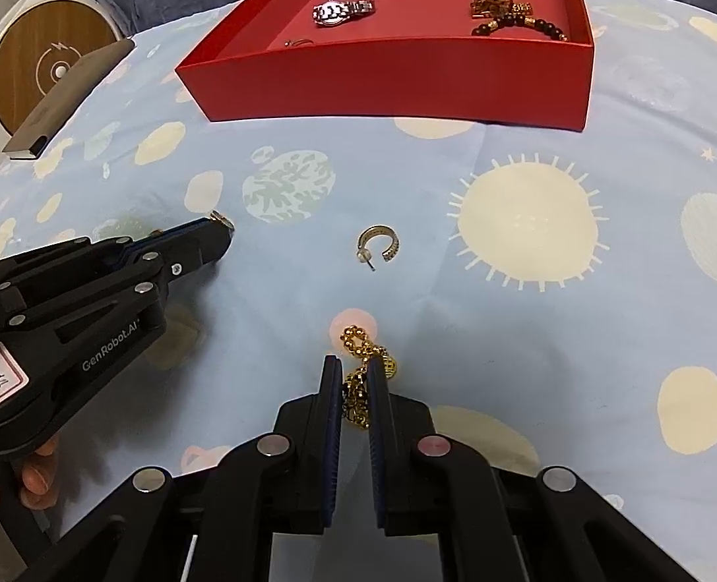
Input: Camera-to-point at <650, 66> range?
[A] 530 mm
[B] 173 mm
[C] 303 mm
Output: B
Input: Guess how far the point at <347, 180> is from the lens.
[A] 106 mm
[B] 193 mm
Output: B
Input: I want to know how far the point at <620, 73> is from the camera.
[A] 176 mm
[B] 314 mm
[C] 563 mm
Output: A
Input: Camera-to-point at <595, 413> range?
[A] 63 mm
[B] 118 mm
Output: B
